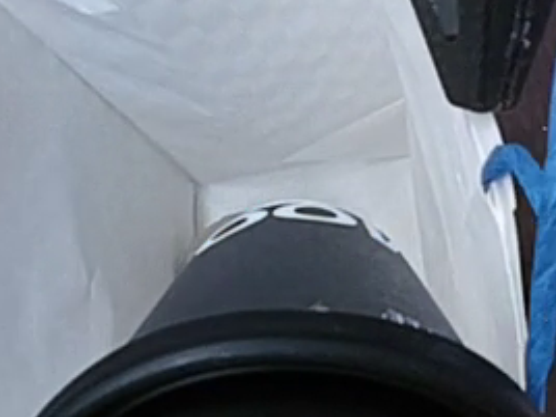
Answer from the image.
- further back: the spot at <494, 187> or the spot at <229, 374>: the spot at <494, 187>
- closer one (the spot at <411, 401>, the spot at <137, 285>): the spot at <411, 401>
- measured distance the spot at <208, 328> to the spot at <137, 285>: 25 centimeters
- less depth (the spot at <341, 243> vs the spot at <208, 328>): the spot at <208, 328>
